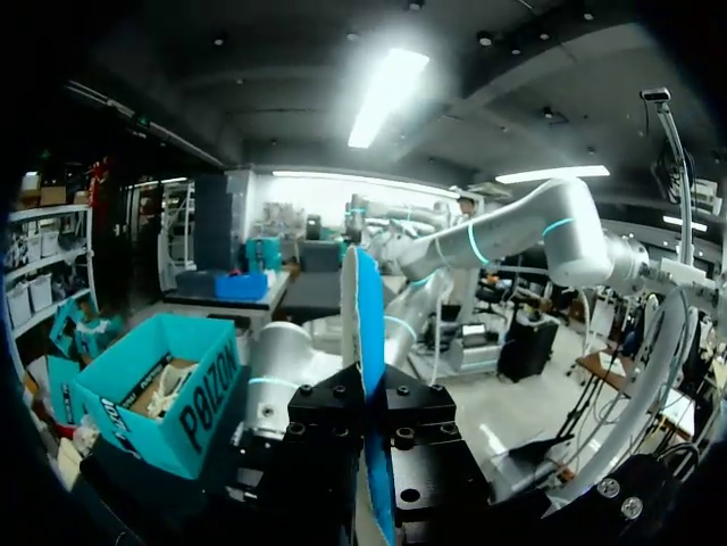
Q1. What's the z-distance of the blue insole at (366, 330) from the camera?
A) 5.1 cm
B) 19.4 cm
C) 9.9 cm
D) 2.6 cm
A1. C) 9.9 cm

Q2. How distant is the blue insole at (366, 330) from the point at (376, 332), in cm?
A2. 0.4 cm

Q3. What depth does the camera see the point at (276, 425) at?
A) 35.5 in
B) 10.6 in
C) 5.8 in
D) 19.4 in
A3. B) 10.6 in

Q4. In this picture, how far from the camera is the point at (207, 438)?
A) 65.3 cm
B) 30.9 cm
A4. B) 30.9 cm

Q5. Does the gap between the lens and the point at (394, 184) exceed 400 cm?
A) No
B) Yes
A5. B) Yes

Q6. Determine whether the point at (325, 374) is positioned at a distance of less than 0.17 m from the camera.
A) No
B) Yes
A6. A) No

